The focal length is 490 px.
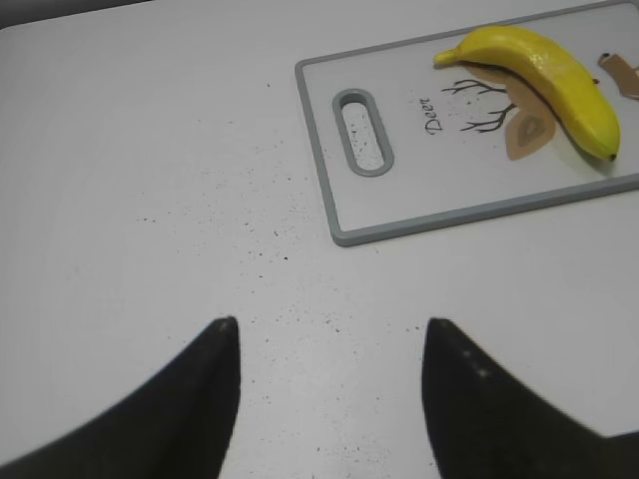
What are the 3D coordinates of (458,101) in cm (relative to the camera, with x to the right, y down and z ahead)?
(12.5, -11.4, 45.2)

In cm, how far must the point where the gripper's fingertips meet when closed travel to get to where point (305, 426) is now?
21.8

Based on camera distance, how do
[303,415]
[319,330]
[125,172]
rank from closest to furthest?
[303,415], [319,330], [125,172]

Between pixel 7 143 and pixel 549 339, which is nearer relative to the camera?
pixel 549 339

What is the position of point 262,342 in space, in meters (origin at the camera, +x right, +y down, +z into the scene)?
(-0.043, 0.084, 0.349)

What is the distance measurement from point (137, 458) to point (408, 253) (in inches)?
12.84

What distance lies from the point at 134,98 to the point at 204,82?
0.073 meters

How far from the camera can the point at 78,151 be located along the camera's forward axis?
1.552ft

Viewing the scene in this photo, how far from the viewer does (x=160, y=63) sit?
0.536 meters

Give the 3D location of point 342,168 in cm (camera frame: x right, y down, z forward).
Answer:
(1.8, -5.0, 42.5)

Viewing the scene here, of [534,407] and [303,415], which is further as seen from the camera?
[303,415]

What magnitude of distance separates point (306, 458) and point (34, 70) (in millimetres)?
506

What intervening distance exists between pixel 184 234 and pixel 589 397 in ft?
1.033

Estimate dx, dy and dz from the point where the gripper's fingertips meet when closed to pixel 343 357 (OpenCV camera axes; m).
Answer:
(0.012, 0.059, 0.217)

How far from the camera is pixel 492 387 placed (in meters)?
0.086

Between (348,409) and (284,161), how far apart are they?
22.2 cm

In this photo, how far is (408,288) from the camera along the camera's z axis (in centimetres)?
36.1

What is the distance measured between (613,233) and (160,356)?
0.345m

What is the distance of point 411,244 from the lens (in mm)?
382

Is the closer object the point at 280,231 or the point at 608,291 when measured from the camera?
the point at 608,291

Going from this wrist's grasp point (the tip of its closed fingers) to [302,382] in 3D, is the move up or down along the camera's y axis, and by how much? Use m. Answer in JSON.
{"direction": "down", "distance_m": 0.074}

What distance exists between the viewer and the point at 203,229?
1.340 feet

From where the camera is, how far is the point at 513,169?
404 mm

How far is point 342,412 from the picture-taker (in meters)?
0.318

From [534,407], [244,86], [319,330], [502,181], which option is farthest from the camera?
[244,86]

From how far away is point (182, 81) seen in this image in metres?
0.515

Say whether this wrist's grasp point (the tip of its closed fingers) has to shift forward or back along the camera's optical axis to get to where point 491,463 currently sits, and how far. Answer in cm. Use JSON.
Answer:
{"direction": "back", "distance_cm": 4.3}
